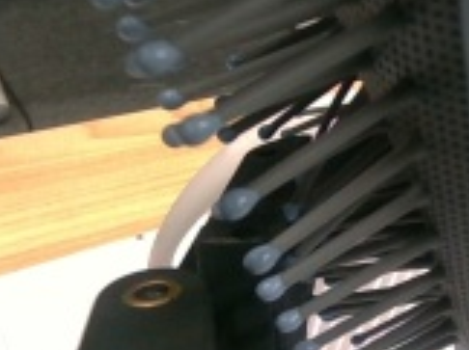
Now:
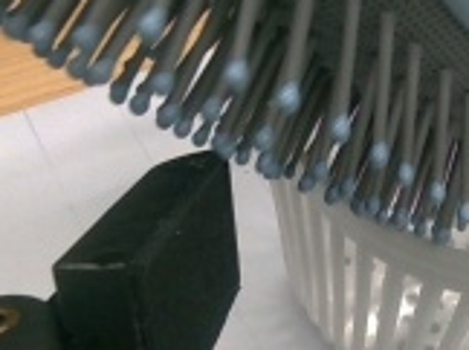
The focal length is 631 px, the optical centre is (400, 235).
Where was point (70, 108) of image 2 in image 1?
out of view
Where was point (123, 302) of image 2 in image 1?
on the gripper
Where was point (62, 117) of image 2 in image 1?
out of view
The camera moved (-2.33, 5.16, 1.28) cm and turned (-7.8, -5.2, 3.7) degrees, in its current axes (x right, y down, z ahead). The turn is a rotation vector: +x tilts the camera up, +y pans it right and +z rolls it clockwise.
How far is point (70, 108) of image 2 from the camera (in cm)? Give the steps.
In image 1: out of view, so can't triangulate
Depth ≈ 23.3 cm
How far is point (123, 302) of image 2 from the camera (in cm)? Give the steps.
In image 1: it moves with the camera, so can't triangulate
Depth ≈ 7.2 cm
